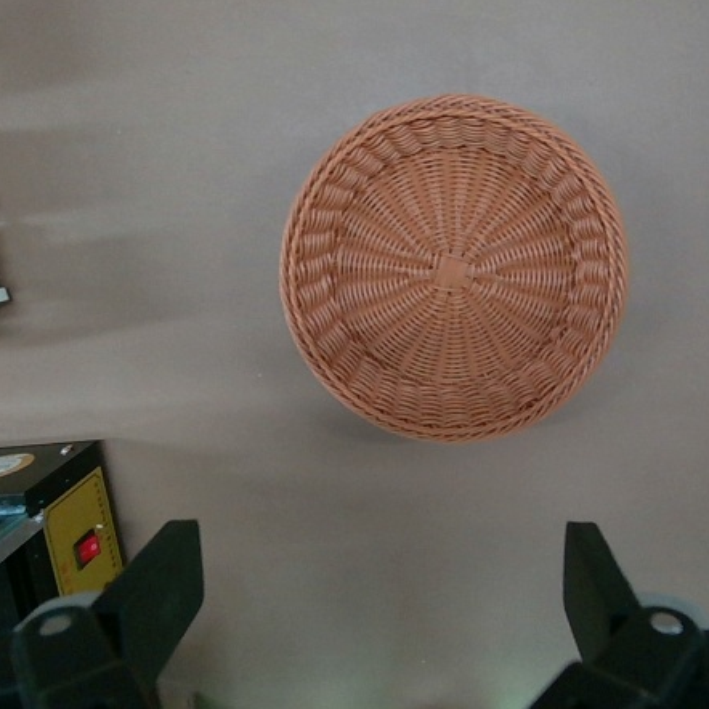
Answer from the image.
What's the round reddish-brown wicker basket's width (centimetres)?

Approx. 28.8 cm

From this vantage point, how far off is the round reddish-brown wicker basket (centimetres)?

Approx. 56.2 cm

